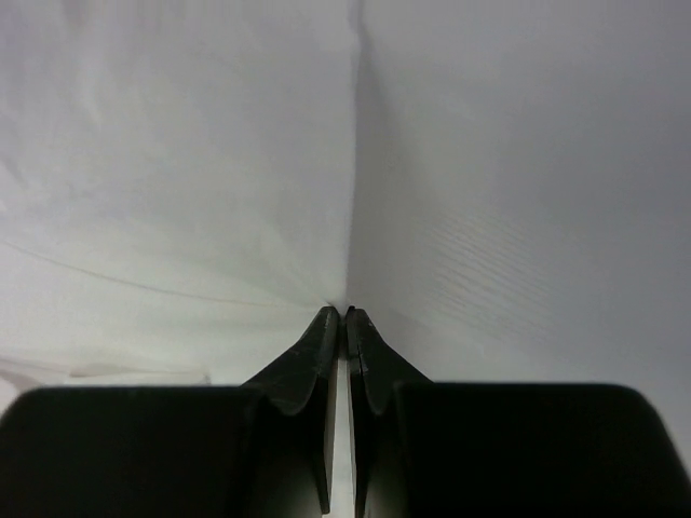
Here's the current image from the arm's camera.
how far away is the t-shirt at (184, 161) from the camera in this shot

19.3 centimeters

Tell me how far into the scene the surface at (516, 107) sits, measured from the camera.

17.7 centimeters

Camera distance of the surface at (644, 66)?

17.0 centimeters

I'd like the distance from the camera to the surface at (117, 474).

3.0 centimeters

What's the z-distance of the surface at (252, 198) from the camera?

19.2 centimeters

